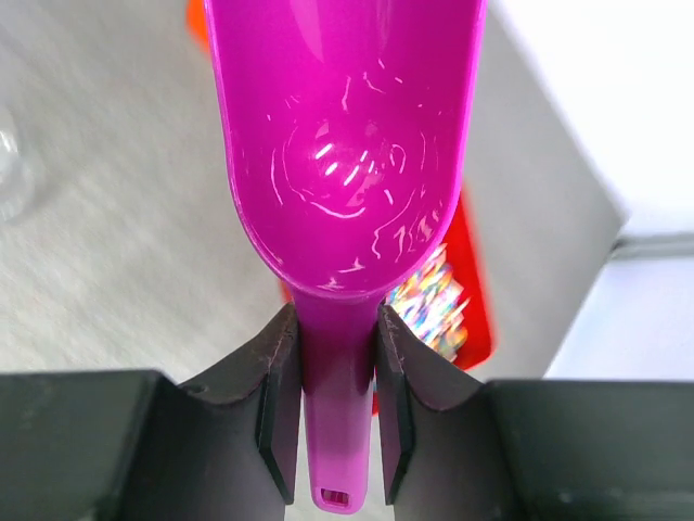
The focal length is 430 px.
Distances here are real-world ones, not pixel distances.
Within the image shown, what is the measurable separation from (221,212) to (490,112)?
13.96 inches

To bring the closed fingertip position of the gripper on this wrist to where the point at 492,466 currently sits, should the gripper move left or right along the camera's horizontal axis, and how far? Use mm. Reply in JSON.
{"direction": "right", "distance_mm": 16}

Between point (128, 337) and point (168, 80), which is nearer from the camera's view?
point (128, 337)

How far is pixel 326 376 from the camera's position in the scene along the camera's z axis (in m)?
0.127

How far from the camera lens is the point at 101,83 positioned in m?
0.320

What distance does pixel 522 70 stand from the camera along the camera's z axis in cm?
55.3

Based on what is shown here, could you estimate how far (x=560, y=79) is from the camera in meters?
0.557

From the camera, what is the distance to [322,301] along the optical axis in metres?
0.113

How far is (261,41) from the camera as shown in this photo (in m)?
0.095

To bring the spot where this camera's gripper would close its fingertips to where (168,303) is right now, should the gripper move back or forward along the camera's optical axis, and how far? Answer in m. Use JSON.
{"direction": "forward", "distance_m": 0.185}

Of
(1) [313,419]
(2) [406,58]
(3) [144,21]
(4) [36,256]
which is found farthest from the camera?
(3) [144,21]

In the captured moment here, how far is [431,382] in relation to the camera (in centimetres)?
7.8

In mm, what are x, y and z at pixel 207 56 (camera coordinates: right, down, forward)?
(-120, -173, 359)

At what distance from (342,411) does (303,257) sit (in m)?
0.055

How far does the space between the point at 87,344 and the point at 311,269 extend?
0.273 m

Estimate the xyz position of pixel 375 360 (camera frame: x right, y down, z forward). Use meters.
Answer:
(0.008, 0.030, 0.127)

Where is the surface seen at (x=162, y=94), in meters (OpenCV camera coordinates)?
(-0.151, -0.133, 0.340)

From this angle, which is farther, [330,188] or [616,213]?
[616,213]

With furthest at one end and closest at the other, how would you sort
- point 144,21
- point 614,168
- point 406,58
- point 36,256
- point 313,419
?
1. point 614,168
2. point 144,21
3. point 36,256
4. point 313,419
5. point 406,58

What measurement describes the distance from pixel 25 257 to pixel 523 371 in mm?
516

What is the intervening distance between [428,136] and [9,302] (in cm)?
31.7

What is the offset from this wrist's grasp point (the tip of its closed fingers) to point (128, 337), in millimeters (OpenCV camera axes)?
(-164, 40, 170)

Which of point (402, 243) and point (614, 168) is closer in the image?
point (402, 243)

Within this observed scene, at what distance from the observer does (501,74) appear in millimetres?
533

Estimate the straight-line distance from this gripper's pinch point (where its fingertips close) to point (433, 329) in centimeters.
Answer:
29.9

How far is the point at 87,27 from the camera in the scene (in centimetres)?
31.7

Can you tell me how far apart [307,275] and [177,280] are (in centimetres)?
26.1
